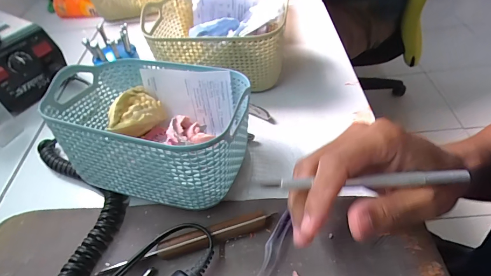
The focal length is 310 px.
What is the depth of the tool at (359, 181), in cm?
19.4
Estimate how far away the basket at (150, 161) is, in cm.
29.0
